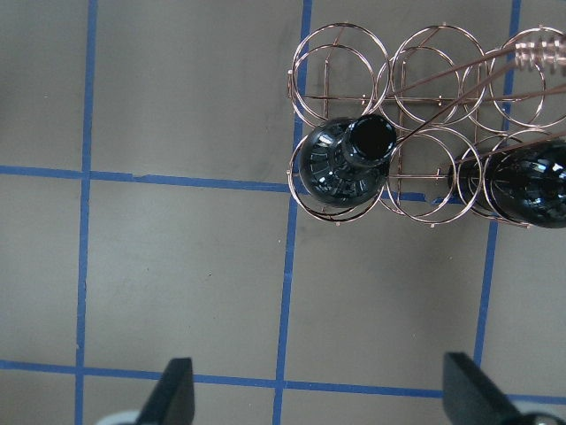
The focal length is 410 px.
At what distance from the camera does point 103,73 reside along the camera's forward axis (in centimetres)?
46.7

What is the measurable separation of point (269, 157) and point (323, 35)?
5.91 inches

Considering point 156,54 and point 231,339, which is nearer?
point 156,54

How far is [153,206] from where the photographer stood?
0.481 meters

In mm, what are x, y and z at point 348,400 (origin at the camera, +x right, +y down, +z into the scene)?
(73, 234, 502)

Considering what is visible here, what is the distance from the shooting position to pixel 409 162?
477 mm

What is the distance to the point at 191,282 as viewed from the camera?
1.604 feet

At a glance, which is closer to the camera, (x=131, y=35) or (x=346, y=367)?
(x=131, y=35)

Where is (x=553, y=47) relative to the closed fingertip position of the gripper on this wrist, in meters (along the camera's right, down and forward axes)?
(0.092, -0.123, -0.002)

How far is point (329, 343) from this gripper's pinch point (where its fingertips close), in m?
0.353

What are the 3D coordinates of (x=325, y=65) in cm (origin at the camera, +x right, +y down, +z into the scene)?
(4.2, -16.4, 46.7)

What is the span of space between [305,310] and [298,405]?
12.1cm

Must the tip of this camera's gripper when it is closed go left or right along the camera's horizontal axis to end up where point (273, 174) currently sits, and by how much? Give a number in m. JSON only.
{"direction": "left", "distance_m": 0.028}

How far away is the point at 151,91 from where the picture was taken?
46.9cm

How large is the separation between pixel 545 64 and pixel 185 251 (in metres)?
0.409

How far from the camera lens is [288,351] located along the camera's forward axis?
0.496m

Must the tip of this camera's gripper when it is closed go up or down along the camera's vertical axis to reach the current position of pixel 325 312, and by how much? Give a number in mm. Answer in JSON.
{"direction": "down", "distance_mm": 64}

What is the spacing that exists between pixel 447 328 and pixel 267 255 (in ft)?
0.772

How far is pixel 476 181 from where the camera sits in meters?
0.395

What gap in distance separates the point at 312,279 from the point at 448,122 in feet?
0.780

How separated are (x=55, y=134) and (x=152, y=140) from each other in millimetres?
113

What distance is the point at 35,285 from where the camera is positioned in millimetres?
488

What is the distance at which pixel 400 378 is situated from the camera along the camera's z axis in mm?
500

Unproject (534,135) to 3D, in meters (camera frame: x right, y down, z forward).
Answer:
(0.288, -0.087, 0.477)
